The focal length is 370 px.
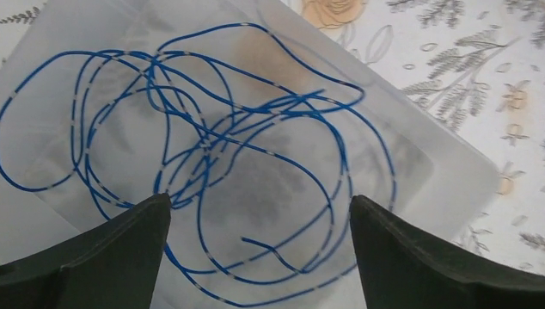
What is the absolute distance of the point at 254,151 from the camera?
0.621 ft

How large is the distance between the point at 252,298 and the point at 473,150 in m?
0.134

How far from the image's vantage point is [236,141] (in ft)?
0.620

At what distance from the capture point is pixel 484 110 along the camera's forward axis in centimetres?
18.2

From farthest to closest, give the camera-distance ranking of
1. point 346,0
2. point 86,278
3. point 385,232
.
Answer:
1. point 346,0
2. point 385,232
3. point 86,278

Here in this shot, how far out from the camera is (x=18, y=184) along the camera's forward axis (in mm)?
196

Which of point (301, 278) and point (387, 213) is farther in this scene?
point (301, 278)

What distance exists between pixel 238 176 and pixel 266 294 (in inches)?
2.49

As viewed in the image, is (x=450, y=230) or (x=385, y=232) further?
(x=450, y=230)

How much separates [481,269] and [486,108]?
130 millimetres

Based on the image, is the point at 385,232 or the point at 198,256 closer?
the point at 385,232

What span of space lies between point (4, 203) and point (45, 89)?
66 mm

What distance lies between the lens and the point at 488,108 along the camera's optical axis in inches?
7.15

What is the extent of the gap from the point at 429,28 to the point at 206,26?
111mm

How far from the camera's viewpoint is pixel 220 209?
19.2cm

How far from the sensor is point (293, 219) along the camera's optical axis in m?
0.190

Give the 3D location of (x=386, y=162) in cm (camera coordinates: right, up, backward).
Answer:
(5.7, -0.4, -18.6)

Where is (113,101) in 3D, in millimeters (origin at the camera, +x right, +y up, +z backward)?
(-83, 28, -192)

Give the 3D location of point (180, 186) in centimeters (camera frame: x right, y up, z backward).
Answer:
(-4.8, -1.7, -19.2)

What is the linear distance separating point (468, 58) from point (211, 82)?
128 mm

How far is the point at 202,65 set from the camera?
0.618 ft

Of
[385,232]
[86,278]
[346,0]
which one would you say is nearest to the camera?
[86,278]

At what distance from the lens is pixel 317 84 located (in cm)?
18.6
